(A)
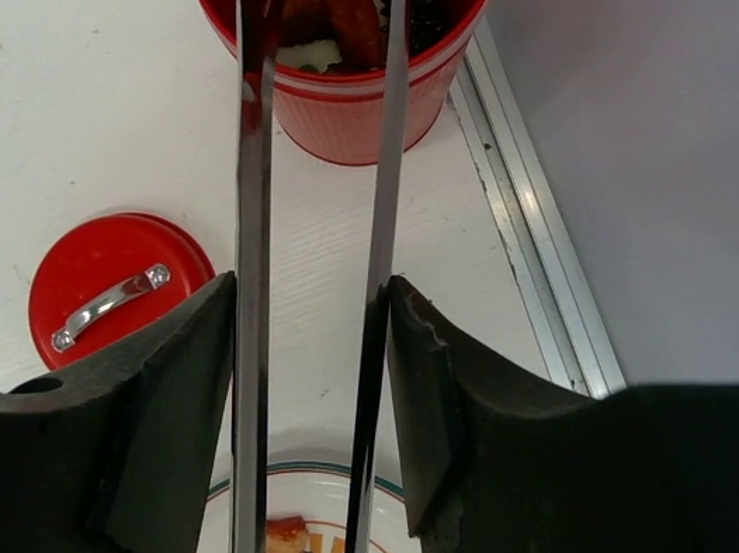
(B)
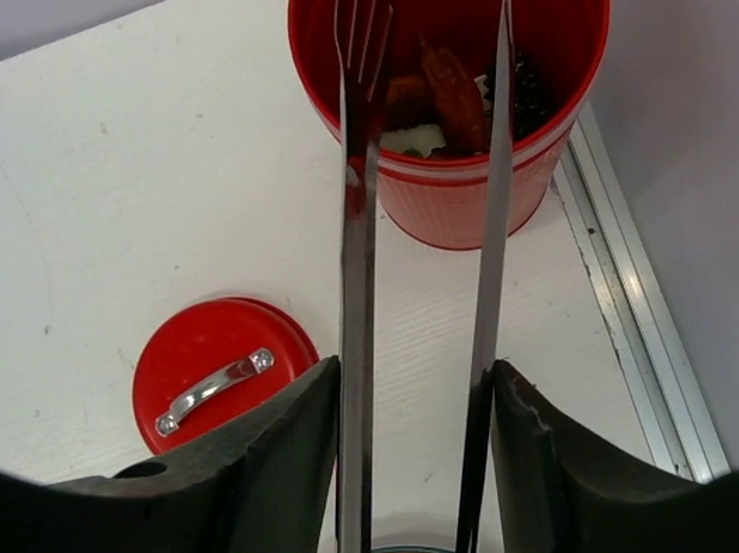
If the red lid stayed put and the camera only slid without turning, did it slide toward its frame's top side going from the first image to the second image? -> yes
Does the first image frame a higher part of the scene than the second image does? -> no
